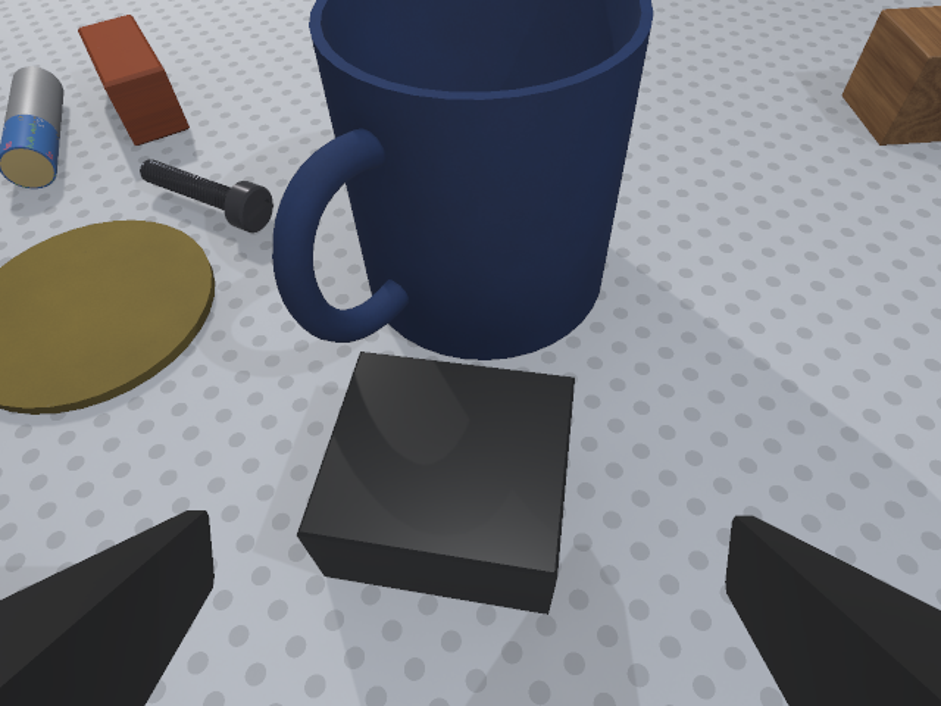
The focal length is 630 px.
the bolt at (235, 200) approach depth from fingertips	12.8cm
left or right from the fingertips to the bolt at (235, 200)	Left
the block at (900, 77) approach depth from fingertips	16.1cm
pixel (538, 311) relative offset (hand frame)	Right by 2.1cm, up by 3.8cm and forward by 7.6cm
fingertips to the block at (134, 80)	25.9cm
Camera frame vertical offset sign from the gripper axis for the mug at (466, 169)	Up
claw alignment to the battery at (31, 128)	Left by 19.0cm and up by 10.4cm
